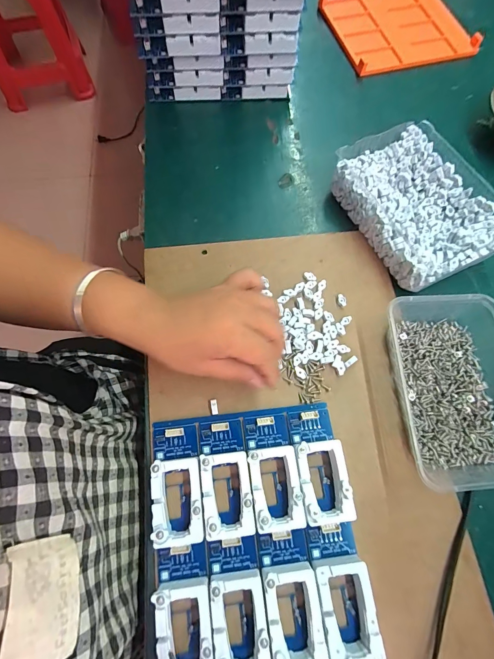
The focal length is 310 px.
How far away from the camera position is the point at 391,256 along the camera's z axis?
0.339 m

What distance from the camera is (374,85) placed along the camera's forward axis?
462mm

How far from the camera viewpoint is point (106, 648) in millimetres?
191

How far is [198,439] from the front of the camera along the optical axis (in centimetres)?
28.0

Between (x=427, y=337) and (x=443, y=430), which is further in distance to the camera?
(x=427, y=337)

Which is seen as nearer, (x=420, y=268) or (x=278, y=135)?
(x=420, y=268)

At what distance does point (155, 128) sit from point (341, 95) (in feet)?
0.862

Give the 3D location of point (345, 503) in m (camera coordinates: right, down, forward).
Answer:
(0.080, 0.143, 0.255)

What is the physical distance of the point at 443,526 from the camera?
10.50 inches

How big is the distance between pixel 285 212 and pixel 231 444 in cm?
26.3

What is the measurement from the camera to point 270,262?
1.131ft

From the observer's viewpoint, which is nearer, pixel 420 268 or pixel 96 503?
pixel 96 503

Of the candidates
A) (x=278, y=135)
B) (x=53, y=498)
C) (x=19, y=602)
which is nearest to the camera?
(x=19, y=602)

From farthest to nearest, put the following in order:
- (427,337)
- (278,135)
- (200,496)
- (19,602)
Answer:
1. (278,135)
2. (427,337)
3. (200,496)
4. (19,602)

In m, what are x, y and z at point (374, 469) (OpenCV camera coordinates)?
(0.113, 0.126, 0.281)

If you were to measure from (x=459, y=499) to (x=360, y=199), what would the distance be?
305mm

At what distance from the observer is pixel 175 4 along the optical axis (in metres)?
0.339

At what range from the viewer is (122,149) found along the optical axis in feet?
4.633

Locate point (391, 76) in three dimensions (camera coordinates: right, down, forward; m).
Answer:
(0.205, -0.359, 0.468)

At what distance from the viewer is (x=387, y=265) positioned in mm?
350

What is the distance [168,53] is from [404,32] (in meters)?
0.363

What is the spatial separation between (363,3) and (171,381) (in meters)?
0.648

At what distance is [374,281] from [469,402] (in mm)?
147
